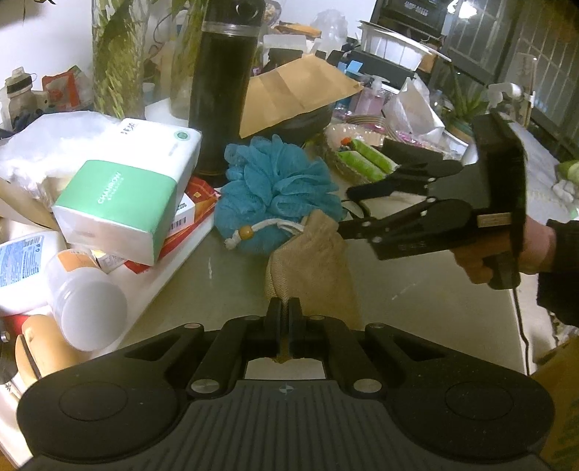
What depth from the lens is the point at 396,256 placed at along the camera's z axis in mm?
203

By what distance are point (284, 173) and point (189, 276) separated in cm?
12.2

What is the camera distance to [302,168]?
0.775 feet

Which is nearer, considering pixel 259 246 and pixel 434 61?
pixel 259 246

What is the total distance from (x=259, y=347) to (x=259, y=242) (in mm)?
132

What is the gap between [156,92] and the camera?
503 mm

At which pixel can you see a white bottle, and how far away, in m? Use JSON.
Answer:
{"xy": [85, 302], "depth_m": 0.129}

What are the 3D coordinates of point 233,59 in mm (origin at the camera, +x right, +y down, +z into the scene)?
(-56, -179, 234)

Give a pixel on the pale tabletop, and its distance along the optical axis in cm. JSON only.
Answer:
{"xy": [417, 309], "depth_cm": 26.8}

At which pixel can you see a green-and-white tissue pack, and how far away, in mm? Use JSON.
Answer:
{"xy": [129, 202], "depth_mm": 168}

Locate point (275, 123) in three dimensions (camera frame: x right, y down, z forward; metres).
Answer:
(-0.018, -0.151, 0.347)

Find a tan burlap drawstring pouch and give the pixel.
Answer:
(310, 261)

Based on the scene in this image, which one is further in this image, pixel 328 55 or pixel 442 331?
pixel 328 55

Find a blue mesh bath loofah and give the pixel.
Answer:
(277, 188)

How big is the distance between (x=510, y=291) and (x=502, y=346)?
4.97 inches

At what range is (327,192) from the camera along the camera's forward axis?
243mm

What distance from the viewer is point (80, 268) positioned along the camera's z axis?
5.50 inches

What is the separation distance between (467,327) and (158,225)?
33.8 cm

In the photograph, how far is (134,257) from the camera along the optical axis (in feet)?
0.603

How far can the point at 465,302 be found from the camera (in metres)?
0.295

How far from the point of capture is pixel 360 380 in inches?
2.41

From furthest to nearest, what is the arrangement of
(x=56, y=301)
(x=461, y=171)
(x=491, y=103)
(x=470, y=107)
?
(x=470, y=107)
(x=491, y=103)
(x=461, y=171)
(x=56, y=301)
